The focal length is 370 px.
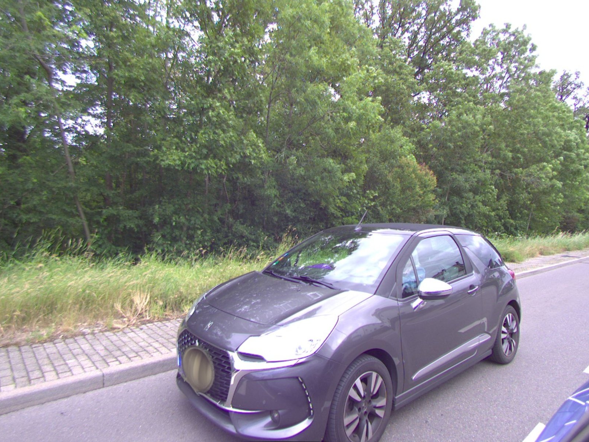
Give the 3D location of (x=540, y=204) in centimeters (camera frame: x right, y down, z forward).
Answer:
(1903, -125, 2872)

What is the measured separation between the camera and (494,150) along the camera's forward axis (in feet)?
77.5

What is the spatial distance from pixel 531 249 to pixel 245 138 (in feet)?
41.8

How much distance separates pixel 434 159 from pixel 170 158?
19137 mm

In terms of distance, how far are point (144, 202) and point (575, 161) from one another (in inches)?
1167

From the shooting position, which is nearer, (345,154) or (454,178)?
(345,154)

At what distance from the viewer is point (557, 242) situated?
18159mm

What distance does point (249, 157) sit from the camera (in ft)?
34.9

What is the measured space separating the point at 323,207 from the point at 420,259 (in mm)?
10524

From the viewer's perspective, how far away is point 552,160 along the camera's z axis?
25590mm

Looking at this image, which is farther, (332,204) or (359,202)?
(359,202)

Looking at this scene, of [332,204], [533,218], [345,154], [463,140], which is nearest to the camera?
[345,154]

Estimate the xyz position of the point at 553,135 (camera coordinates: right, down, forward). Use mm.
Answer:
(16758, -5317, 23999)

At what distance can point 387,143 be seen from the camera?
56.1ft

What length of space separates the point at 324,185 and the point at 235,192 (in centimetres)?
458

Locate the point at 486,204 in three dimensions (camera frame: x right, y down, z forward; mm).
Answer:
(11536, -966, 22223)

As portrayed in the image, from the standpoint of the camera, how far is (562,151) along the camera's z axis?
1034 inches

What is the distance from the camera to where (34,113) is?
8632 millimetres

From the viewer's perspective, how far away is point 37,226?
40.9 feet

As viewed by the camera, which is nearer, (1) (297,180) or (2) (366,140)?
(1) (297,180)

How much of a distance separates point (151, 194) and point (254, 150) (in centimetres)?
410

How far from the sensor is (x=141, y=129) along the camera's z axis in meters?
12.4

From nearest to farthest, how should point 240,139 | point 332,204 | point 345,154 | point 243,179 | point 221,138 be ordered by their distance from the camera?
point 221,138, point 240,139, point 243,179, point 345,154, point 332,204
